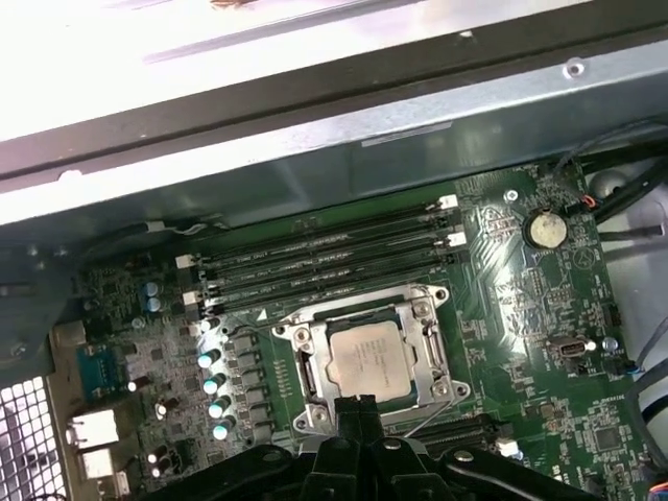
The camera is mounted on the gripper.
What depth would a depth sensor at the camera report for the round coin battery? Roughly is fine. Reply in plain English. 230 millimetres or so.
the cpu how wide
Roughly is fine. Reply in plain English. Something like 44 millimetres.
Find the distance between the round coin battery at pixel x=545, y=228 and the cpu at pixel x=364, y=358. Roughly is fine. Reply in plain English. Just about 124 millimetres.
